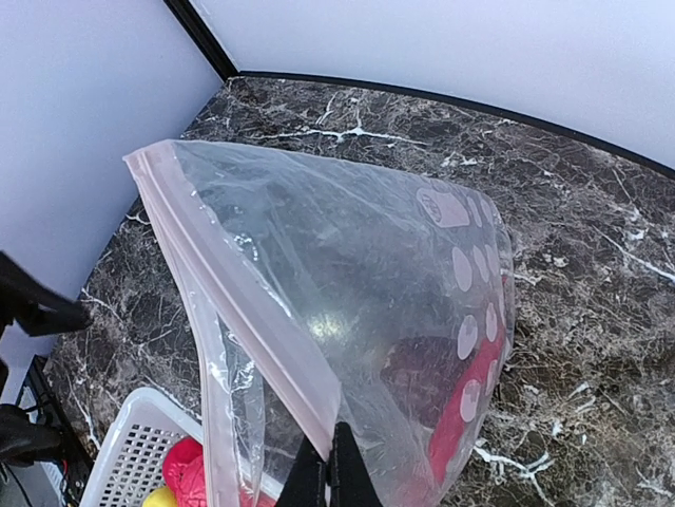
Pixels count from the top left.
camera range to pixel 82,279 (inches) = 23.5
camera range to pixel 514,105 (inches) = 16.3
camera range to pixel 133,244 (inches) = 21.5
camera range to pixel 589,39 (inches) = 10.5
camera range to pixel 497,484 (inches) = 10.0
camera range to pixel 92,339 (inches) = 19.5
pixel 159,472 distance from lens (inches) = 12.8
